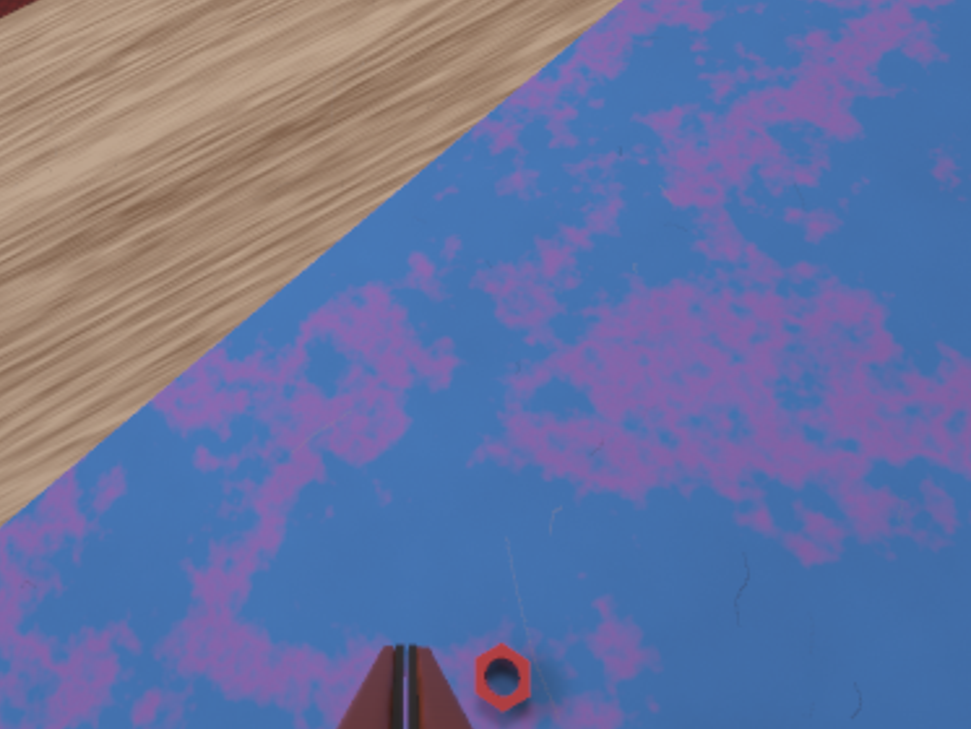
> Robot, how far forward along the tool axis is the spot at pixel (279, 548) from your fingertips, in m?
~0.07 m
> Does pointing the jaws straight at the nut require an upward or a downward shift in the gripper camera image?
down
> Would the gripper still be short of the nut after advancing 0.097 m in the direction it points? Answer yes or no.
no
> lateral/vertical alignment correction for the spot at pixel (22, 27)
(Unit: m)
0.16 m left and 0.18 m up
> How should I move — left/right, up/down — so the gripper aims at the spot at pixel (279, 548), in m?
0.03 m left and 0.00 m up
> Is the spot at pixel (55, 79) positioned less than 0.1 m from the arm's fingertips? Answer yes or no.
no
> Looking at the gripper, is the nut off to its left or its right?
right
